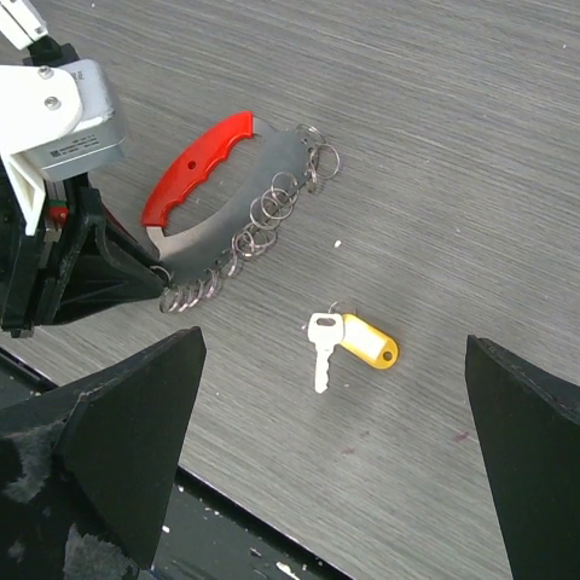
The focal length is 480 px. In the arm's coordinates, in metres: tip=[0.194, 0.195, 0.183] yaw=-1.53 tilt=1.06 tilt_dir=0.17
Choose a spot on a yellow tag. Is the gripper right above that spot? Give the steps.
Yellow tag: at (371, 343)
Going straight down, the gripper lands at: (392, 359)
Gap right in the picture ≈ -0.014 m
Gap up in the picture ≈ 0.011 m
Picture right, in the arm's axes = (cos(yaw), sin(yaw)) = (cos(-1.53), sin(-1.53)) = (0.041, -0.999)
Picture up, in the arm's axes = (-sin(yaw), cos(yaw)) = (0.999, 0.041)
Move = gap right × picture right + gap up × picture up = -0.014 × (0.041, -0.999) + 0.011 × (0.999, 0.041) = (0.010, 0.014) m
New position = tip + move = (0.194, 0.195) + (0.010, 0.014) = (0.204, 0.209) m
Distance to move = √(0.010² + 0.014²) = 0.017 m
Lined up (within 0.02 m)? 0.017 < 0.02, so yes
